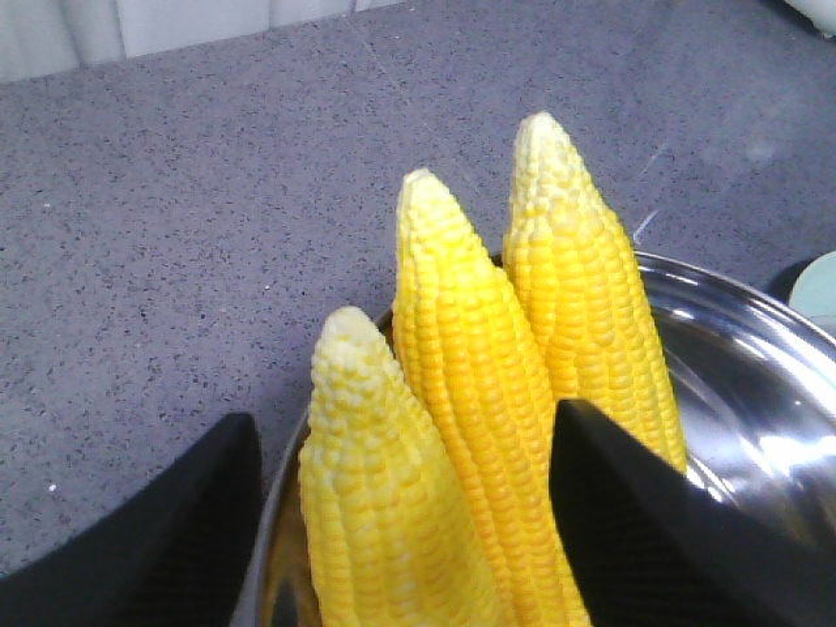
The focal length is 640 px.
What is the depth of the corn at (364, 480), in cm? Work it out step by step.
Real span ~ 3.7 cm
Opposite edges: (301, 496), (448, 460)
Apparent span = sqrt((448 - 301)**2 + (496 - 460)**2) = 151 px
Distance from the camera = focal length * real span / apparent span = 640 * 3.7 / 151 = 15.7 cm
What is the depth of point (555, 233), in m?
0.197
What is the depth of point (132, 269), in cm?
35.6
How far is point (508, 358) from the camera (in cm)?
18.6
